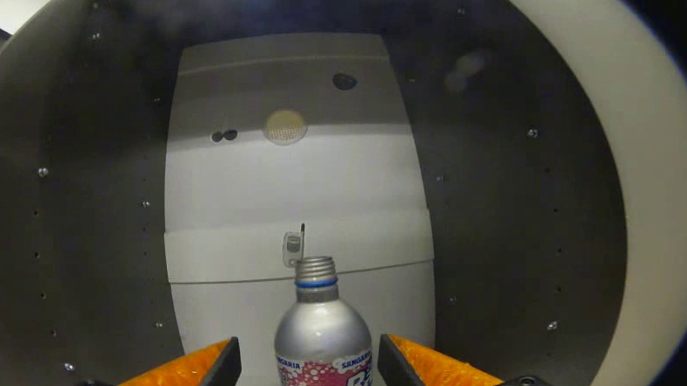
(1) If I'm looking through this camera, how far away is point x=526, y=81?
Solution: Around 160 mm.
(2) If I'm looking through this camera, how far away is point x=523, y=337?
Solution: Around 165 mm.
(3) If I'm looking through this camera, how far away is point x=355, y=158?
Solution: Around 379 mm.
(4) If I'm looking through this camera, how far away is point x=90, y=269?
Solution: Around 151 mm.
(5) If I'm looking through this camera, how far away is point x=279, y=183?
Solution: Around 352 mm.
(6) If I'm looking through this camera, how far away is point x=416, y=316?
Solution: Around 342 mm.
